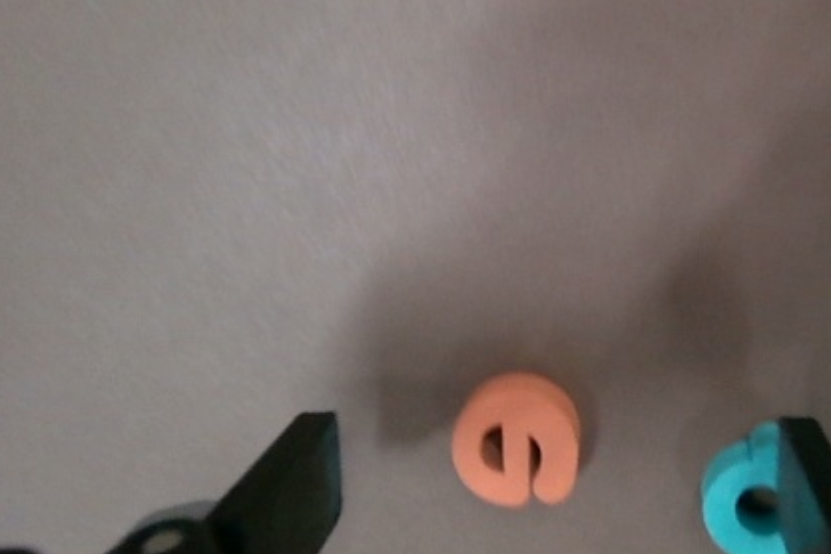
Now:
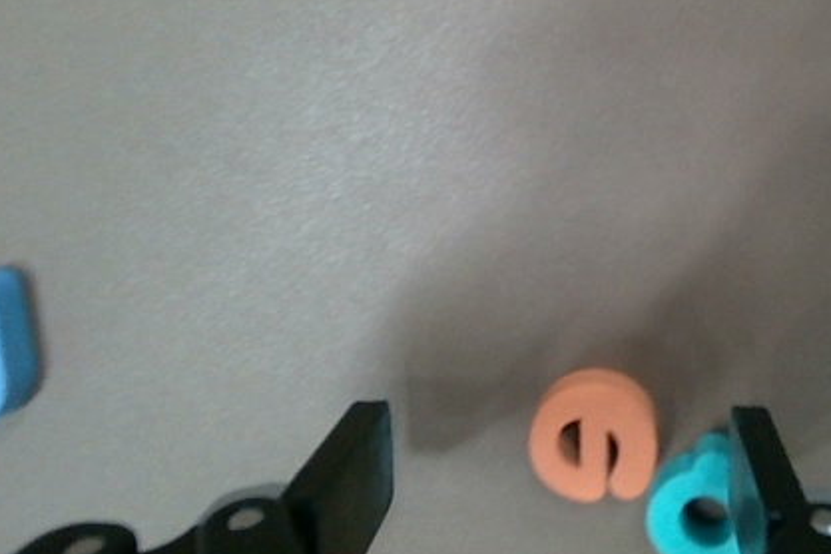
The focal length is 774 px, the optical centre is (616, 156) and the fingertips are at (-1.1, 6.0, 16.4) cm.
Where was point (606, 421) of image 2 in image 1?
[528, 427]
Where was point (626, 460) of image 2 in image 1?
[548, 466]
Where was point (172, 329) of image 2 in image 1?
[95, 340]
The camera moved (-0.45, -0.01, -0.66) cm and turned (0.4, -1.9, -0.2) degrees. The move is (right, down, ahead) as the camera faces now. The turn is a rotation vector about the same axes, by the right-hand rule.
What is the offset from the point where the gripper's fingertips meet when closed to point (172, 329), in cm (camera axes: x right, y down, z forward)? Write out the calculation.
Same point in image 1: (95, 340)
Lens distortion: small
Without the rotation = (95, 340) rotated by (-0.4, 1.9, 0.2) degrees = (130, 340)
Shift in x = 130 − 172 = -42 px
Pixels from centre = 130 − 616 = -486 px
Depth = (focal length × move right − pixels from centre × move ahead) / shift = (774 × (-0.45) − (-486) × (-0.66)) / (-42) = (-348.3 − 320.76) / (-42) = -669.06 / (-42) = 15.9 cm
Right of the camera = (x − centre x) × depth / focal length = (172 − 616) × 15.9 / 774 = -9.1 cm
Down from the camera = (y − centre y) × depth / focal length = (329 − 156) × 15.9 / 774 = 3.6 cm
From the fingertips = (right, down, depth) − fingertips = (-9.1, 3.6, 15.9) − (-1.1, 6.0, 16.4) = (-8.0, -2.4, -0.5) cm
Between the fingers? no
